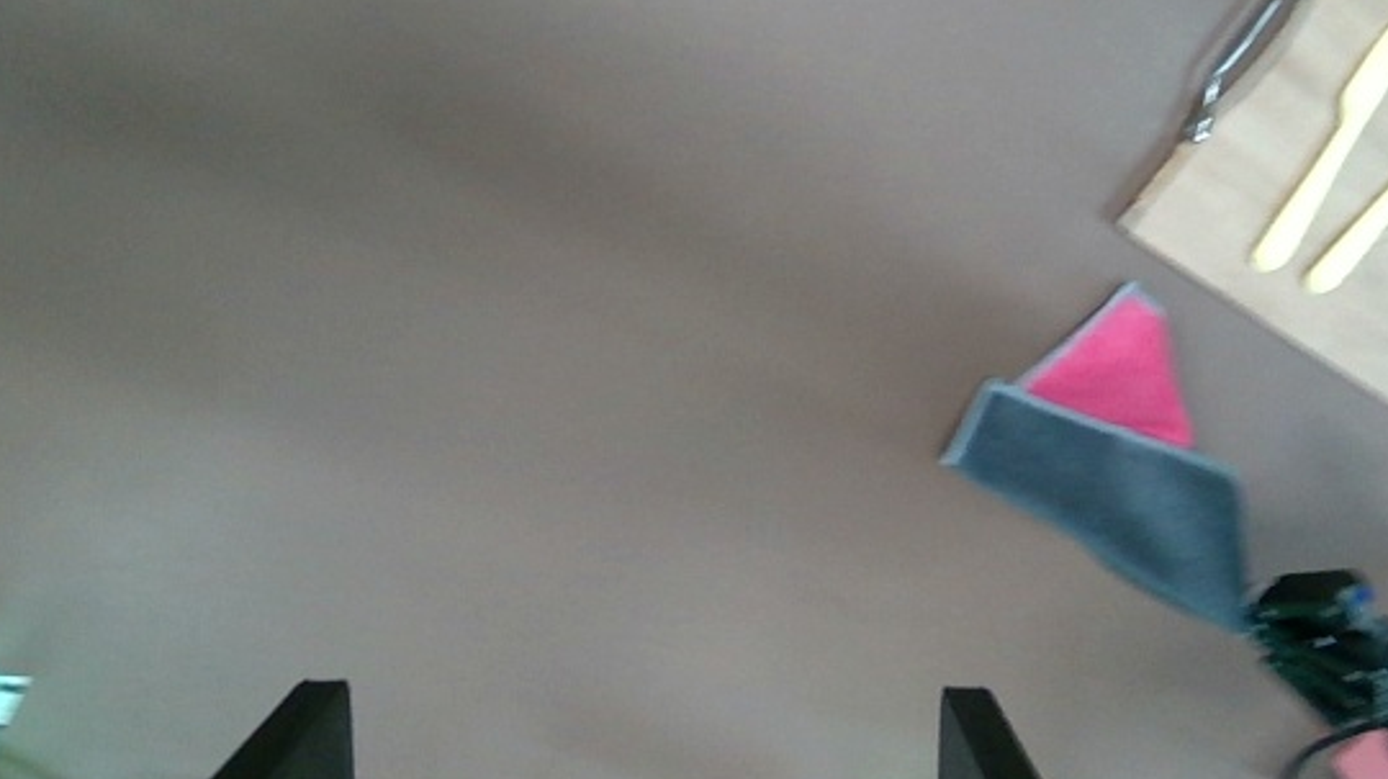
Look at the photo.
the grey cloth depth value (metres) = 0.675
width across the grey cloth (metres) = 0.088
